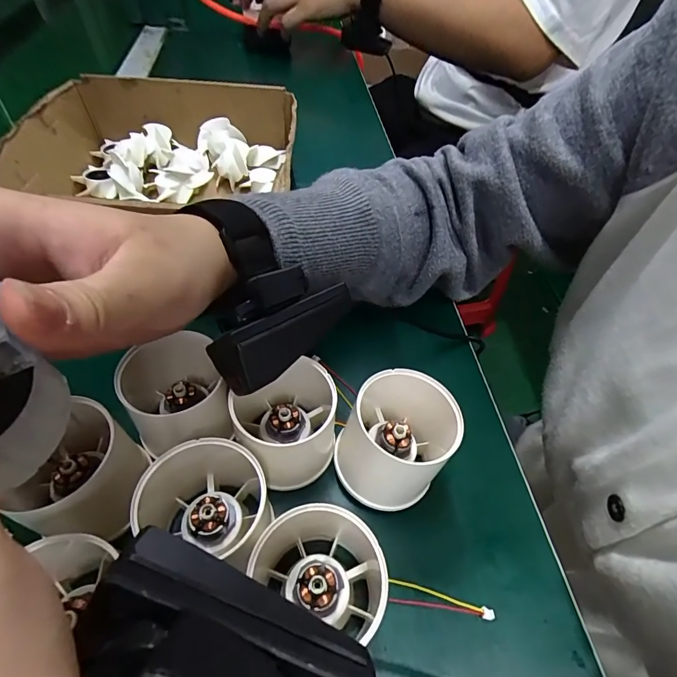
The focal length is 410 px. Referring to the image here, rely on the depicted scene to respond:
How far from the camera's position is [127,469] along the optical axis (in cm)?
20.4

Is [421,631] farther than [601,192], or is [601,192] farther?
[601,192]

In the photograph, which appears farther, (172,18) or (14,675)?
(172,18)

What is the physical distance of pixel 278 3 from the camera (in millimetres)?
567

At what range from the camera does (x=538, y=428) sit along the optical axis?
0.392 m

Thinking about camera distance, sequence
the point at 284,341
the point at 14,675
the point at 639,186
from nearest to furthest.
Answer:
the point at 14,675 → the point at 284,341 → the point at 639,186

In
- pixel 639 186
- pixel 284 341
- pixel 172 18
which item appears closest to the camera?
pixel 284 341

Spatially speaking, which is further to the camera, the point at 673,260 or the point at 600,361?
the point at 600,361

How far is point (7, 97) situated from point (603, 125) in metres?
1.357

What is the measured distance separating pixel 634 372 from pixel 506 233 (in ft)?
0.353

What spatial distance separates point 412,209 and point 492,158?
2.14 inches

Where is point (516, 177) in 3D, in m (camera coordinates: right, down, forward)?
(0.105, -0.095, 0.240)

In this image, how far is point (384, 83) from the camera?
0.969 meters

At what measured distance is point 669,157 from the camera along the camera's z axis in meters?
0.194

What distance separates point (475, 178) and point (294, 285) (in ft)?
0.471

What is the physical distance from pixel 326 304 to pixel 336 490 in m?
0.102

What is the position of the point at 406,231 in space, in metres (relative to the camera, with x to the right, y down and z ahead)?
(0.043, -0.068, 0.260)

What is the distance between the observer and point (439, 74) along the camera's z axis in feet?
2.585

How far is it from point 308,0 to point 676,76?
0.551 m

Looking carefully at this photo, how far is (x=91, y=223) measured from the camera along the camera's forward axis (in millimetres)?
130

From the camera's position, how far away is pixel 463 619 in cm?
18.6

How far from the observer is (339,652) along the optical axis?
100 millimetres

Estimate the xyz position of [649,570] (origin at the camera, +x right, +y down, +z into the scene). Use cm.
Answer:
(13.9, 10.4, 18.2)
